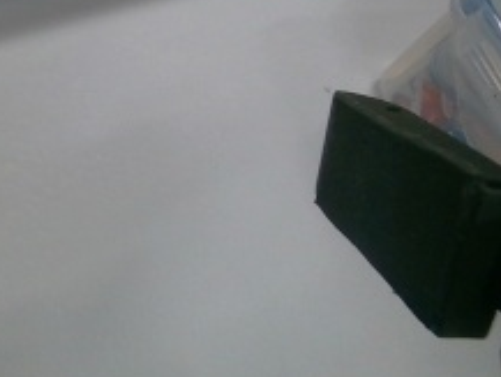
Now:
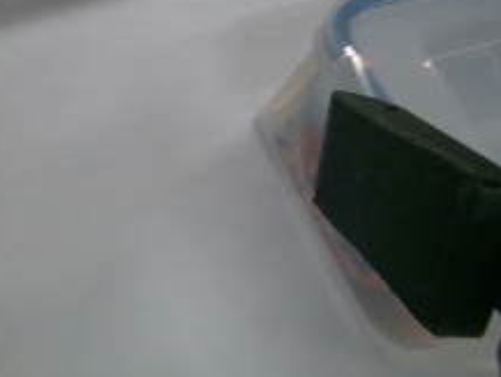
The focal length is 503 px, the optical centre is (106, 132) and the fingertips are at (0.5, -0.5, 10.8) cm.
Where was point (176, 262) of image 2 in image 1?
[197, 263]
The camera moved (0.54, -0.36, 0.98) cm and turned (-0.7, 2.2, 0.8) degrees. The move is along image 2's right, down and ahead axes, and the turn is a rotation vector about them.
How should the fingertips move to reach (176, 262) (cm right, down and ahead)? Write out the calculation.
Match in image 1: (197, 263)
Lens distortion: small
Corrected for the turn = (197, 263) rotated by (0.7, -2.2, -0.8) degrees = (179, 255)
Shift in y = 255 - 262 = -7 px, too small to triangulate
Estimated depth ≈ 18.4 cm
Right of the camera = (x - centre x) · depth / focal length = (176 - 106) · 18.4 / 503 = 2.6 cm
Down from the camera = (y - centre y) · depth / focal length = (262 - 132) · 18.4 / 503 = 4.8 cm
Offset = (right, down, depth) - fingertips = (2.6, 4.8, 18.4) - (0.5, -0.5, 10.8) = (2.1, 5.3, 7.6) cm
If I closed now, would that point be between the fingertips? no
